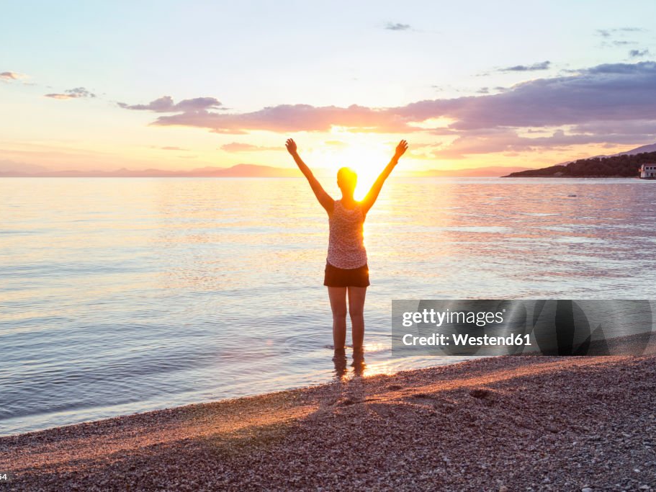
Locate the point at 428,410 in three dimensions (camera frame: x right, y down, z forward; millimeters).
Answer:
(1010, 1645, 5855)

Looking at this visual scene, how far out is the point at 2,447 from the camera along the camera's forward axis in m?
6.05

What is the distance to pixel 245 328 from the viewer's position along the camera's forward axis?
38.7 feet

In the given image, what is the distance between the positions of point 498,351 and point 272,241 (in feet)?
65.6

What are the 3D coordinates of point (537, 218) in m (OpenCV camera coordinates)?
(15.93, -2.08, 44.54)

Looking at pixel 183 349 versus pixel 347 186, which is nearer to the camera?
pixel 347 186

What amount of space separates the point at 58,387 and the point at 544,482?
22.1ft

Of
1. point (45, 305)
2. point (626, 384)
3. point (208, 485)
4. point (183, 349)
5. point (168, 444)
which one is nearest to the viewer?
point (208, 485)

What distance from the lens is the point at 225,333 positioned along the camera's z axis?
11.4 metres

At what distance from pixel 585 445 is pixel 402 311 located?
27.7ft

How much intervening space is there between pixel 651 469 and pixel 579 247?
899 inches

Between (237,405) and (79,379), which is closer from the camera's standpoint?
(237,405)

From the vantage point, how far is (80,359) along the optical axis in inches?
377

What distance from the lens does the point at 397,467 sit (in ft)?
15.1

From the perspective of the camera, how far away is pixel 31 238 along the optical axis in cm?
2837

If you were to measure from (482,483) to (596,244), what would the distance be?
24912mm

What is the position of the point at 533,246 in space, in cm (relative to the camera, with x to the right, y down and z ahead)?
(909, 3, 2596)

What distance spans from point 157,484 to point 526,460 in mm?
2904

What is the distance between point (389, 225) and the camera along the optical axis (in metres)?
41.0

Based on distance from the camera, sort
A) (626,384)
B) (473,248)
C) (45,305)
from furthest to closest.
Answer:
(473,248), (45,305), (626,384)

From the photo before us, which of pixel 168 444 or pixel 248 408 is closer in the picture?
pixel 168 444

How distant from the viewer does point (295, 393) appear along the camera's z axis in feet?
25.0

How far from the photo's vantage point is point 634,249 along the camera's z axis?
24371mm
